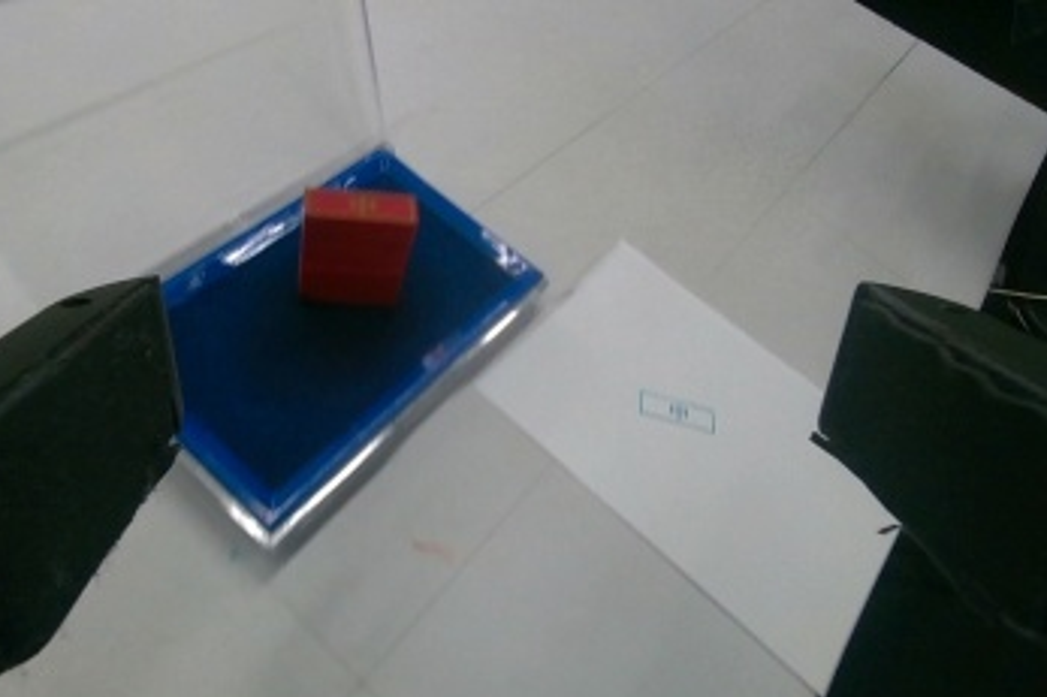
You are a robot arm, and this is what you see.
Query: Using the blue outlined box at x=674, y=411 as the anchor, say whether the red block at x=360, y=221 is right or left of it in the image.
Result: Left
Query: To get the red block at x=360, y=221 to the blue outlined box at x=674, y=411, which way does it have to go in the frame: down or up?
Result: Down
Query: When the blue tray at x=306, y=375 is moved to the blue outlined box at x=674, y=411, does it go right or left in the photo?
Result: Right
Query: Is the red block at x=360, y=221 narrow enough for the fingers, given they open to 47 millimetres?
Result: Yes
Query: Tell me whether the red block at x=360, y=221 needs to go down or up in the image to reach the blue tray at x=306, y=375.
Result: Down
